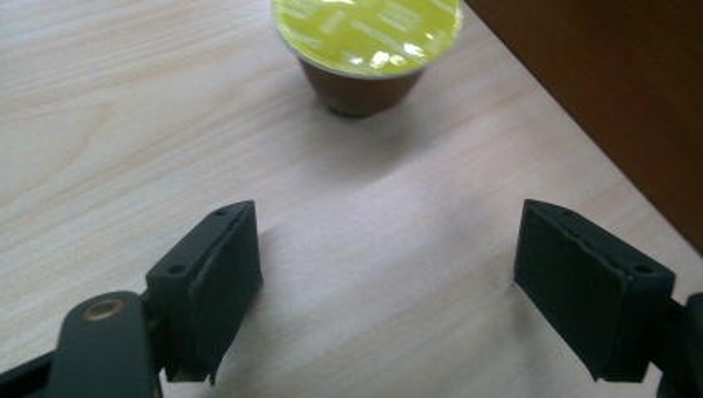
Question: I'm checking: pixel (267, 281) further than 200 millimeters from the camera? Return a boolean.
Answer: false

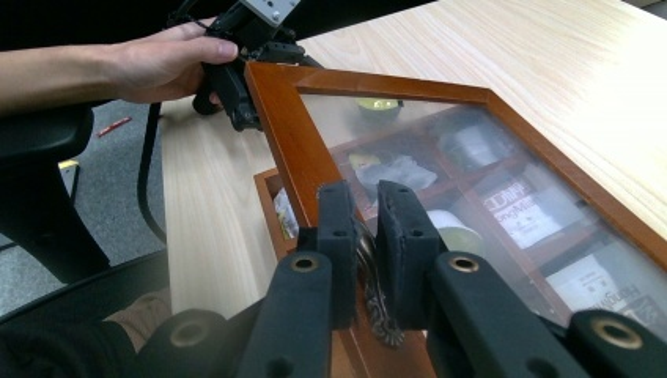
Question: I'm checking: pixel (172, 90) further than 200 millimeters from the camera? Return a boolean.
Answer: true

